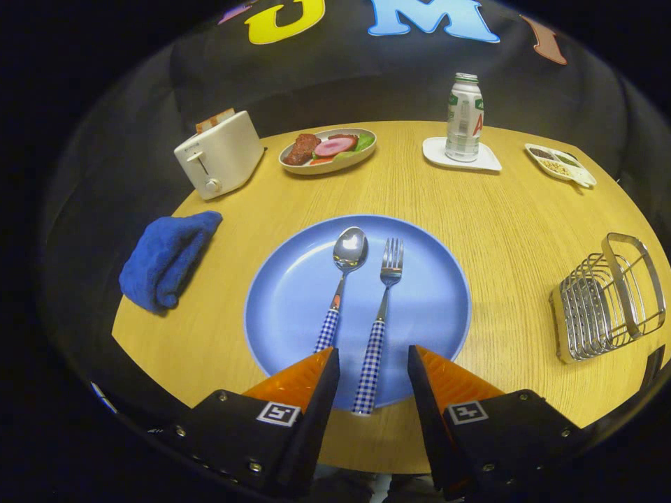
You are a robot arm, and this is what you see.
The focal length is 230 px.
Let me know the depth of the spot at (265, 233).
312 mm

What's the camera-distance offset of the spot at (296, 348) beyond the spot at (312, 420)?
115 mm

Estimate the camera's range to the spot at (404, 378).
142 mm

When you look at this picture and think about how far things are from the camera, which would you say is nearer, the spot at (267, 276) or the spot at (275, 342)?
The spot at (275, 342)

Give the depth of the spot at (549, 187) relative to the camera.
255 mm

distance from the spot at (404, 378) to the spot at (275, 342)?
117 mm

